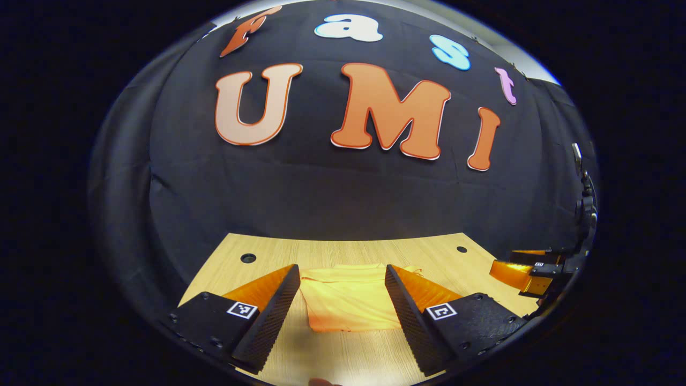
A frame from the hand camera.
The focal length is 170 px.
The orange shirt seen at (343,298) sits 35.7 centimetres from the camera.
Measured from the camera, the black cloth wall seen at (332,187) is 55.1 centimetres away.
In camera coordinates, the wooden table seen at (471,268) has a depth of 43.7 centimetres.
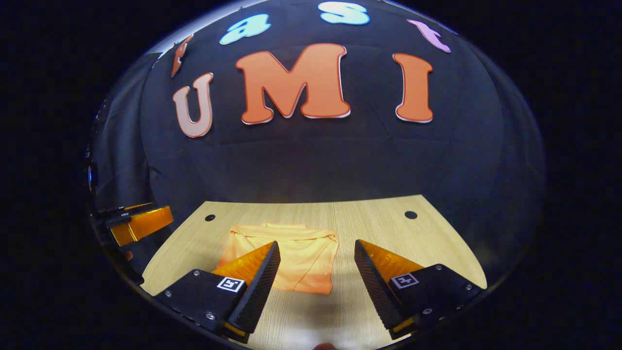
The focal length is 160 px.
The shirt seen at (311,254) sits 36.4 centimetres from the camera.
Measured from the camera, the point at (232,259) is 35.3 centimetres away.
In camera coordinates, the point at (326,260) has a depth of 34.9 centimetres.
